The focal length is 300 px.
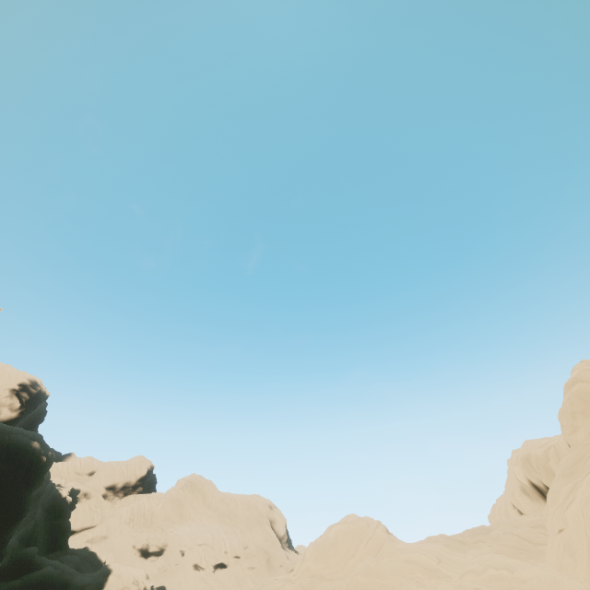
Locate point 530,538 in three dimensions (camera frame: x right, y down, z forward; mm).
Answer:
(16031, 16596, 20078)

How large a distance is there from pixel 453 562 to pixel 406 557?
325 cm

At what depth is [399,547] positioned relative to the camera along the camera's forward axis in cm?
1925

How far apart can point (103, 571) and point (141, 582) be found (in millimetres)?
5740

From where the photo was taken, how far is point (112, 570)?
37.2m

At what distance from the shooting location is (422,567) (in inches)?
663

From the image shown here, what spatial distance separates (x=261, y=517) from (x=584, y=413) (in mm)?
76548

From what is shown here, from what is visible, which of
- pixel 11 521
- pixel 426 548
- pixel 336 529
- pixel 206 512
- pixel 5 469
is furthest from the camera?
pixel 206 512

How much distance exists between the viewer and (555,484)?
1709cm

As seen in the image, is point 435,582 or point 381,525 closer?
point 435,582

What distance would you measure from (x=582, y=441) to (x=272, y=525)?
256 feet

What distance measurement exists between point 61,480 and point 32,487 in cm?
3379

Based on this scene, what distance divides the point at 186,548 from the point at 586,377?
81631mm

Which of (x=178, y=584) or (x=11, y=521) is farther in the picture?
(x=178, y=584)

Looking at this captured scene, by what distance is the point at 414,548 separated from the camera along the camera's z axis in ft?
61.1

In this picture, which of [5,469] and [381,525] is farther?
[5,469]

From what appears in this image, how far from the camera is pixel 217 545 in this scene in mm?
65500

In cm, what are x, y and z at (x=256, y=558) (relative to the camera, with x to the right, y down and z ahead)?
(-830, 5710, 6400)

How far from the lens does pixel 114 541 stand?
6781 centimetres

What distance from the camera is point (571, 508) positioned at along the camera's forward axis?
1473 centimetres

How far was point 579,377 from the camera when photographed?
22.2m

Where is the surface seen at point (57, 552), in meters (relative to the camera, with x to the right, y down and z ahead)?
(-35.61, 38.65, 44.25)

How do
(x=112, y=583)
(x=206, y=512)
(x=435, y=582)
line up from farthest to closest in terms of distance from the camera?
1. (x=206, y=512)
2. (x=112, y=583)
3. (x=435, y=582)
